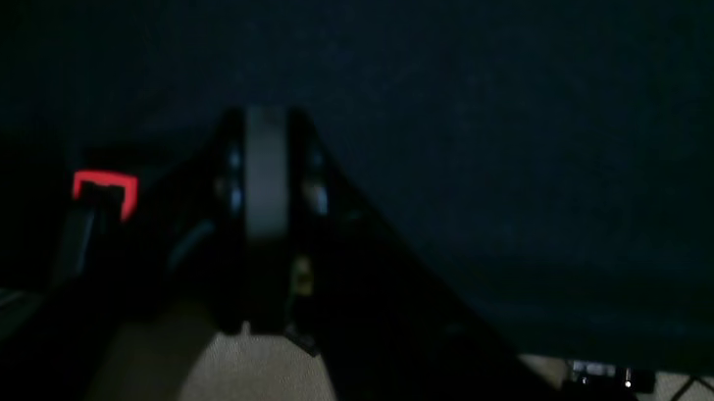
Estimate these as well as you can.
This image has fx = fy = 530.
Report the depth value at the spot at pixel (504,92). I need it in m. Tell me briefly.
I'd estimate 0.209 meters.
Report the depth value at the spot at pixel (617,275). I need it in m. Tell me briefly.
I'd estimate 0.215 meters.
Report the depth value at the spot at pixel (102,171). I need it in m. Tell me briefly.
I'd estimate 0.228 meters.
